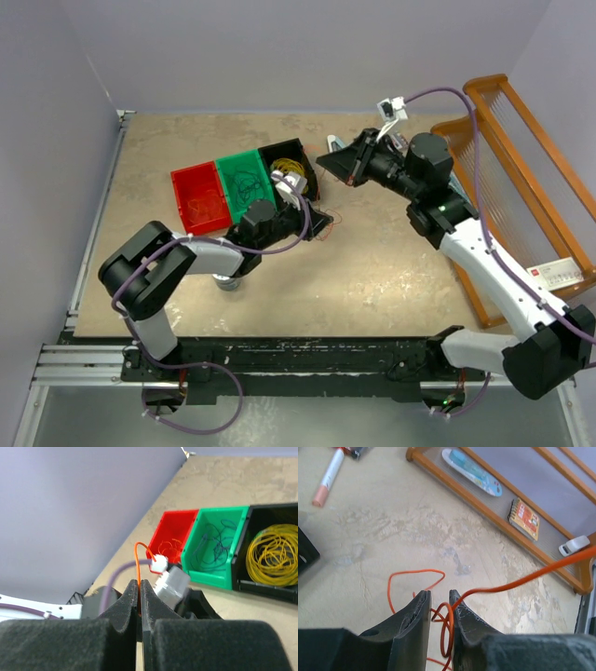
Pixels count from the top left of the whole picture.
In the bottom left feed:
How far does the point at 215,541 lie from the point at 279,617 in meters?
0.233

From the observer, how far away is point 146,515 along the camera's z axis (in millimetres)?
805

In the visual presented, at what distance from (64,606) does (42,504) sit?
0.445 metres

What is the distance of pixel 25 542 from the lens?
25.65 inches

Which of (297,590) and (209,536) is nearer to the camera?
(297,590)

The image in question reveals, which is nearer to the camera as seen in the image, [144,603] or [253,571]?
[144,603]

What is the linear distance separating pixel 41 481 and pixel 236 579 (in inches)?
24.10

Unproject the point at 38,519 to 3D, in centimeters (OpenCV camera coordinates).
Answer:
(-36.0, -12.9, 64.7)

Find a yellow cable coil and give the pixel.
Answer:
(275,554)

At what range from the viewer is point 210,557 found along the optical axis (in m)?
0.523

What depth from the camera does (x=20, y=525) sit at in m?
0.625

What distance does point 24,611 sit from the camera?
0.304 m

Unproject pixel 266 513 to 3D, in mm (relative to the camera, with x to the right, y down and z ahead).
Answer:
(243, -94, 427)

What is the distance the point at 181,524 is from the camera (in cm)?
61.9

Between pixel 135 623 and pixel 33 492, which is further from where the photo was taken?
pixel 33 492

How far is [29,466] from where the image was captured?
58.0cm

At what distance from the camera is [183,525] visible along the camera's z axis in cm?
61.8

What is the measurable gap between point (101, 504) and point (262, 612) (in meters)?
0.607
